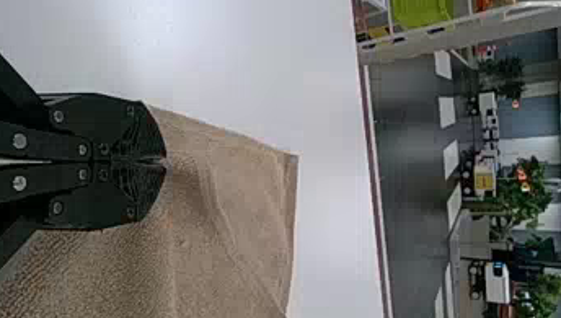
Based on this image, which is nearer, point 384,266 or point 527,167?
point 384,266

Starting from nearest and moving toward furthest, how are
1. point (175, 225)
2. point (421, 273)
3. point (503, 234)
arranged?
1. point (175, 225)
2. point (421, 273)
3. point (503, 234)

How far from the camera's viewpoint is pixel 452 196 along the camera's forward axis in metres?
6.82

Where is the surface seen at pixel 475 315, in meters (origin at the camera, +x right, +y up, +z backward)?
(4.384, -3.524, -7.799)

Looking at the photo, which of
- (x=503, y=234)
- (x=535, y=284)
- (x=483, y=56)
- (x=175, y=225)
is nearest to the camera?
(x=175, y=225)

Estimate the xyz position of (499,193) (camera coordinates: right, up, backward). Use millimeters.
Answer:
(5054, -790, -8018)

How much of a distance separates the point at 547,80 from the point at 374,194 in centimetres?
1202.6

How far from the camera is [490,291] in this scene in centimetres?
703.8

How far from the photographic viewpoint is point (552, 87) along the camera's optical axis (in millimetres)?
11468

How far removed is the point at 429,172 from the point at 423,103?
1.00m

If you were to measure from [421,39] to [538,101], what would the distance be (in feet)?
40.45

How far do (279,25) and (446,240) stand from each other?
6.28m

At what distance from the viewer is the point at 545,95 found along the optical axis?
1153.7 cm

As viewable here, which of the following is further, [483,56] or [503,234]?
[483,56]

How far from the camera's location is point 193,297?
27.0 centimetres

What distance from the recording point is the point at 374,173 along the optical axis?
3101mm

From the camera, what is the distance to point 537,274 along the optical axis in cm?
1019.5

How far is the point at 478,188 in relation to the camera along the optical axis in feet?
25.93

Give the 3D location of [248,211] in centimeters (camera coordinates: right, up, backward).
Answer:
(-2.9, -4.8, -32.4)

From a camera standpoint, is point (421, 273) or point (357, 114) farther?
point (421, 273)

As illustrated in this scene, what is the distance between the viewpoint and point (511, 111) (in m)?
12.04

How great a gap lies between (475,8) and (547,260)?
6181 millimetres

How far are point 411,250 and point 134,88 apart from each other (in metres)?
4.26
